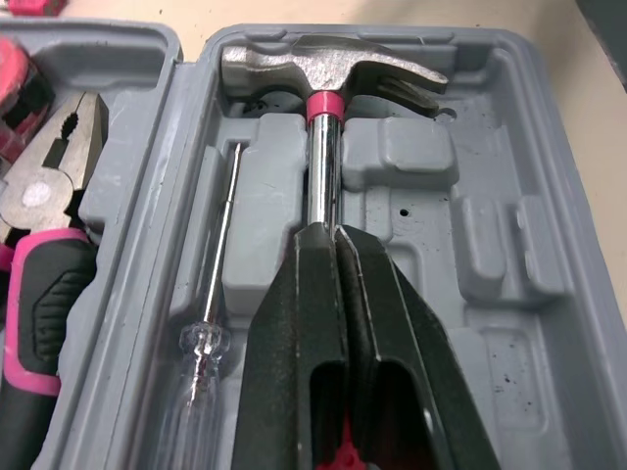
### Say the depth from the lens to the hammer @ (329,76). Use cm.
12.6

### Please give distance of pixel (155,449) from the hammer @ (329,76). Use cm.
11.8

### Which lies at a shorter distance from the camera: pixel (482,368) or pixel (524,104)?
pixel (482,368)

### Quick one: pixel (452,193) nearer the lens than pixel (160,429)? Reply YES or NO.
NO

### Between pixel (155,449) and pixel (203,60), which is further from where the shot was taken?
pixel (203,60)

